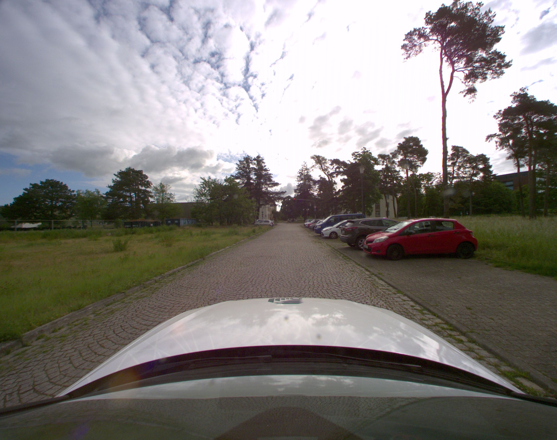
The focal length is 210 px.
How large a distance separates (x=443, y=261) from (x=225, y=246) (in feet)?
33.2

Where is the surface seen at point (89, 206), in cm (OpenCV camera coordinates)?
(-6163, -394, 6645)

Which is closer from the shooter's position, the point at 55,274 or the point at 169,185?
the point at 55,274

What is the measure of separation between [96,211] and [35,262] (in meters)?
74.9

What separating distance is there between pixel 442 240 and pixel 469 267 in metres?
1.58

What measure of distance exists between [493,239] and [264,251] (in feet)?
31.3

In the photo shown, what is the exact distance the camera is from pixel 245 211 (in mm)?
41564

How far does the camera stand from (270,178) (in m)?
65.6

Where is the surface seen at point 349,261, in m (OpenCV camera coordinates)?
(2.51, 1.59, 7.77)

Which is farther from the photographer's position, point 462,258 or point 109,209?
point 109,209

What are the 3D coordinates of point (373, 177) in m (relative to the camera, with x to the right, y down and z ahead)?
(22.88, -10.10, 52.31)

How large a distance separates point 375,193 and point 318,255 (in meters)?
48.4

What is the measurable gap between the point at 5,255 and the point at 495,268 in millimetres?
20772

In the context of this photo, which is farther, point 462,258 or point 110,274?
point 462,258

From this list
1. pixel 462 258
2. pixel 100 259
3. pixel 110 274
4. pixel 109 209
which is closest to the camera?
pixel 110 274

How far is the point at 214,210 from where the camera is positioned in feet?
130

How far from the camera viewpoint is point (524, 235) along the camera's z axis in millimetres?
7835

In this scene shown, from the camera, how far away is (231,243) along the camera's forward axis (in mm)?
13613

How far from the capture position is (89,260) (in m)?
8.42

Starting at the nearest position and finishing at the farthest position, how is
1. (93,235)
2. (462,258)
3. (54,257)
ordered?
(462,258) < (54,257) < (93,235)

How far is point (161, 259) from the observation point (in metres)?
7.65

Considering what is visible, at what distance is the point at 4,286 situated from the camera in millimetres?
4951

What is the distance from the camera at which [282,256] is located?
859cm
